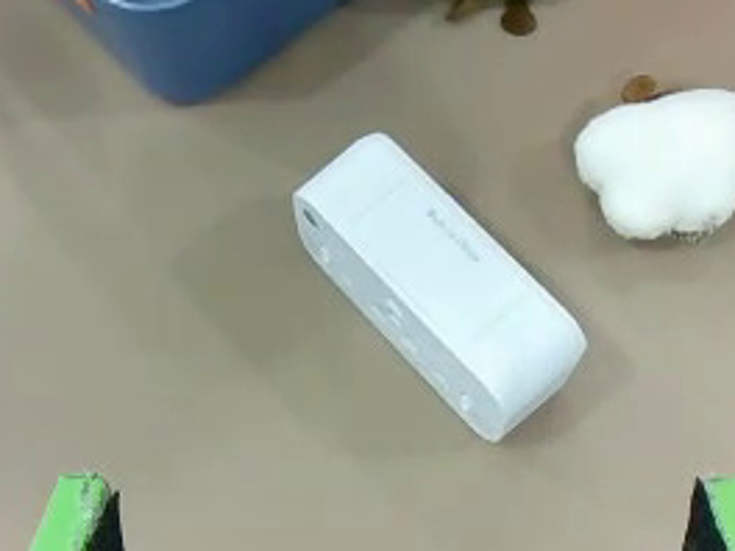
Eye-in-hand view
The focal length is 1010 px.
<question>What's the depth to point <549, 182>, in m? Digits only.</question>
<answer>0.50</answer>
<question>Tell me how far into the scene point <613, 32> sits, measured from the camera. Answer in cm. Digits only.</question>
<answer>54</answer>
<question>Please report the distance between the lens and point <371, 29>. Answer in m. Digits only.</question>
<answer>0.54</answer>
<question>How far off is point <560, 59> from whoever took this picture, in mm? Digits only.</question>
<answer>529</answer>
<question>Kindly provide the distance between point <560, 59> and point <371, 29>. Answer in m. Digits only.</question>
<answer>0.10</answer>
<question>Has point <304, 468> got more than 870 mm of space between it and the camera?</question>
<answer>No.</answer>
